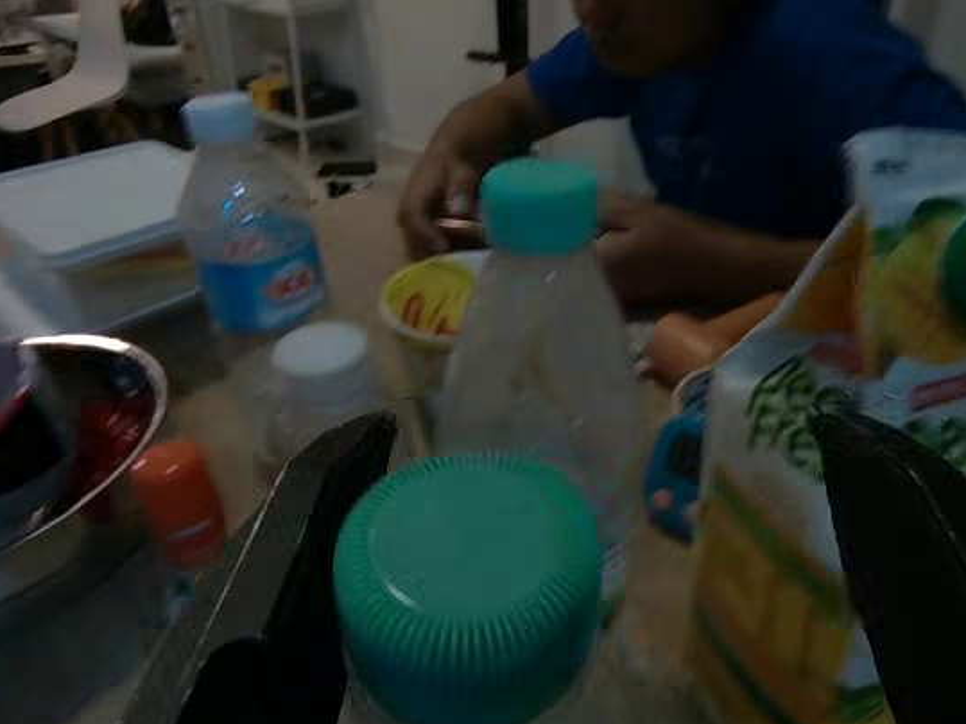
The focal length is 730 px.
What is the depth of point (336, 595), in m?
0.075
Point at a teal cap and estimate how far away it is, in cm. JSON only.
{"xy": [542, 205], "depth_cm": 18.0}
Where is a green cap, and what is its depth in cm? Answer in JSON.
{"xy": [470, 563], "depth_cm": 8.0}
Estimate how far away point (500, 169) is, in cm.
19.3
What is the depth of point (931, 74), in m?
0.517
